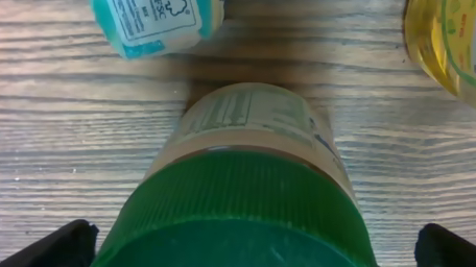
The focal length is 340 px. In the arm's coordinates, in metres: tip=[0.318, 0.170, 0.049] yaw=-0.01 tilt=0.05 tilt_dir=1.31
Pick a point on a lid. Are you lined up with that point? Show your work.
Lid: pixel (239, 231)
Going straight down, the gripper lands at: (264, 147)
Error right in the picture ≈ -0.004 m
Error up in the picture ≈ 0.026 m (measured parallel to the ground, though from here the point appears below the landing spot)
Picture right, in the arm's axes = (cos(yaw), sin(yaw)) = (cos(-0.01), sin(-0.01)) = (1.000, -0.010)
Picture up, in the arm's axes = (-sin(yaw), cos(yaw)) = (0.010, 1.000)
Move = error right * picture right + error up * picture up = -0.004 * (1.000, -0.010) + 0.026 * (0.010, 1.000) = (-0.004, 0.026) m
Goal = tip + move = (0.318, 0.170) + (-0.004, 0.026) = (0.314, 0.196) m
Distance to move = sqrt((-0.004)^2 + 0.026^2) = 0.026 m
Lined up (within 0.02 m)? 0.026 >= 0.02, so no
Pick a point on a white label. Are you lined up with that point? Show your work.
White label: pixel (153, 5)
Going straight down, the gripper lands at: (264, 147)
Error right in the picture ≈ -0.025 m
Error up in the picture ≈ 0.062 m
Picture right, in the arm's axes = (cos(yaw), sin(yaw)) = (cos(-0.01), sin(-0.01)) = (1.000, -0.010)
Picture up, in the arm's axes = (-sin(yaw), cos(yaw)) = (0.010, 1.000)
Move = error right * picture right + error up * picture up = -0.025 * (1.000, -0.010) + 0.062 * (0.010, 1.000) = (-0.024, 0.062) m
Goal = tip + move = (0.318, 0.170) + (-0.024, 0.062) = (0.294, 0.232) m
Distance to move = sqrt((-0.024)^2 + 0.062^2) = 0.066 m
Lined up (within 0.02 m)? 0.066 >= 0.02, so no
